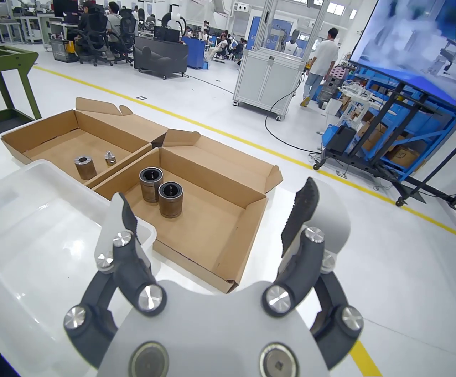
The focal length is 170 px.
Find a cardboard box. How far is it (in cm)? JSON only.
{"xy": [225, 185], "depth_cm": 45.7}
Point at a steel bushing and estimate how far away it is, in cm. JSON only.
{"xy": [151, 177], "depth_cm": 40.9}
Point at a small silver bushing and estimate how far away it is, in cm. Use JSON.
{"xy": [84, 164], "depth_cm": 40.3}
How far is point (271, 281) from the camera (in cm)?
33.5
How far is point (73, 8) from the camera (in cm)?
292.9
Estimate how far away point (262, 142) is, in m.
2.167
